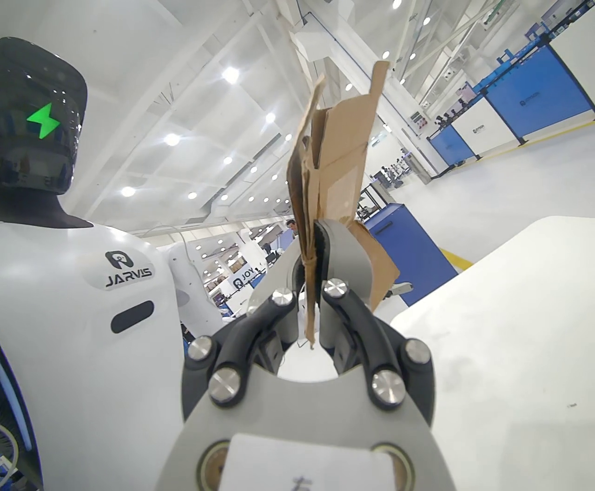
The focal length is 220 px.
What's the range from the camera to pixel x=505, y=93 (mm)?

Looks like 3494 mm.

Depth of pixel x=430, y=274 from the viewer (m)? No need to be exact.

Maybe 1.61 m.

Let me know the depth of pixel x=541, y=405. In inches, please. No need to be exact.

11 in from the camera.

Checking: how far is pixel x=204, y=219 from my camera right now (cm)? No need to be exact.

It's roughly 699 cm from the lens.

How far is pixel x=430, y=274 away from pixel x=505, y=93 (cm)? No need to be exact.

approx 401 cm

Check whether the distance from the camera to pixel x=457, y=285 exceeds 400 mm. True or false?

true

